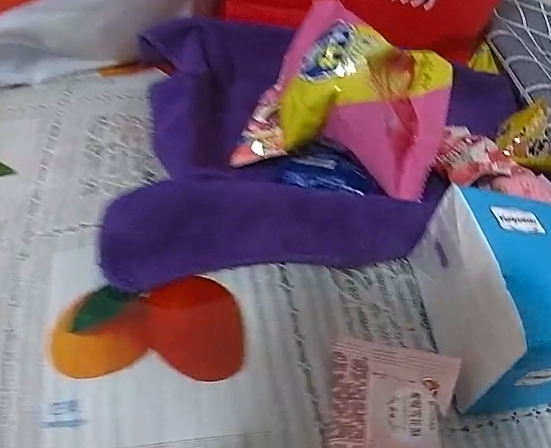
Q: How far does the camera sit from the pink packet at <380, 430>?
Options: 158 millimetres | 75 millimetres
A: 158 millimetres
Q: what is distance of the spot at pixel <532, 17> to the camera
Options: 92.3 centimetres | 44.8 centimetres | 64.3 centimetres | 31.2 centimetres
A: 44.8 centimetres
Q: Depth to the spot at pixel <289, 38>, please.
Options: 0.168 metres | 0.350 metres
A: 0.350 metres
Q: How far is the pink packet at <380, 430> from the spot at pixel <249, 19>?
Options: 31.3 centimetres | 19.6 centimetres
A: 31.3 centimetres
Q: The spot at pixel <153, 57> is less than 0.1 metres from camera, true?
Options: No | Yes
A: No
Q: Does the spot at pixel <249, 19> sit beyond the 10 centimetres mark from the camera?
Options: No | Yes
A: Yes
